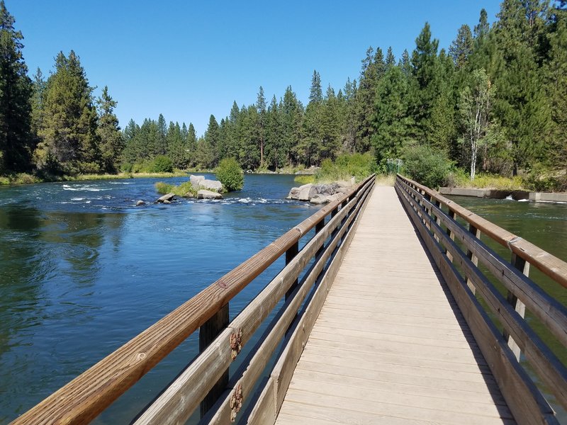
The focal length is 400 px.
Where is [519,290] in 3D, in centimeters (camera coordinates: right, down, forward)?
(166, 54, 283)

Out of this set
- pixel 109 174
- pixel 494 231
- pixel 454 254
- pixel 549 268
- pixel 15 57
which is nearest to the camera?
pixel 549 268

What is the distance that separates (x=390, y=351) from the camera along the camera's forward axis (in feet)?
12.2

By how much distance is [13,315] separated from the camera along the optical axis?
759 centimetres

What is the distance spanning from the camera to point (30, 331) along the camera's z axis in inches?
271

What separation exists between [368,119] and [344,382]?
239 ft

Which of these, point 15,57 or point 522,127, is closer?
point 522,127

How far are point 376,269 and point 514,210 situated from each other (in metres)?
19.0

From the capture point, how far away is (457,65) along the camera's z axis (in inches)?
2813

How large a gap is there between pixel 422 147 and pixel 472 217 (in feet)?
111

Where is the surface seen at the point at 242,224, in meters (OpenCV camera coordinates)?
(-1.82, 0.54, 17.72)

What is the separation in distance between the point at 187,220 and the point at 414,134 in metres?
36.3

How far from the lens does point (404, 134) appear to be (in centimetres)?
4612

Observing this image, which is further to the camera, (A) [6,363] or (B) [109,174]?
(B) [109,174]

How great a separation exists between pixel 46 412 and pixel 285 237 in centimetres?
255

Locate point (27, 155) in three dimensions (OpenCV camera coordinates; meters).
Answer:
(-30.01, -6.68, 47.25)

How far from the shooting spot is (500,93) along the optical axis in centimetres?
3494

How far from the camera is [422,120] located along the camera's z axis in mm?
46719

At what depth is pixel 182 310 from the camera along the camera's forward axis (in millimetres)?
1713

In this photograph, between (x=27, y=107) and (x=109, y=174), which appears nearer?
(x=27, y=107)

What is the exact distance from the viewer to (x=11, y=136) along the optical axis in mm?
46562

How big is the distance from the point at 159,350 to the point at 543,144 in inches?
1439

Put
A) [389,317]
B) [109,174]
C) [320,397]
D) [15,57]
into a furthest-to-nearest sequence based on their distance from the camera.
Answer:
1. [109,174]
2. [15,57]
3. [389,317]
4. [320,397]
